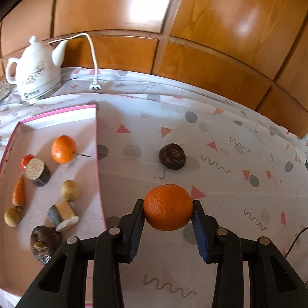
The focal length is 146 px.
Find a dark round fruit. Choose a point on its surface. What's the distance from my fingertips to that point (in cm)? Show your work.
Where the fingertips would meet: at (167, 203), depth ≈ 13.1 cm
Dark round fruit: at (172, 156), depth ≈ 21.8 cm
Ahead = object depth − fingertip depth = 21.8 − 13.1 = 8.7 cm
Right of the fingertips ≈ 0.8 cm
Down from the fingertips ≈ -4.8 cm
Total distance = √(ahead² + right² + down²) = √(8.7² + 0.8² + (-4.8)²) = 10.0 cm
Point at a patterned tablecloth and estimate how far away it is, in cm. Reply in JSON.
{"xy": [227, 151], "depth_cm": 29.6}
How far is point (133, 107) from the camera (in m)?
0.28
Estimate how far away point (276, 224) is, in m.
0.22
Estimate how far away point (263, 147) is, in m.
0.32
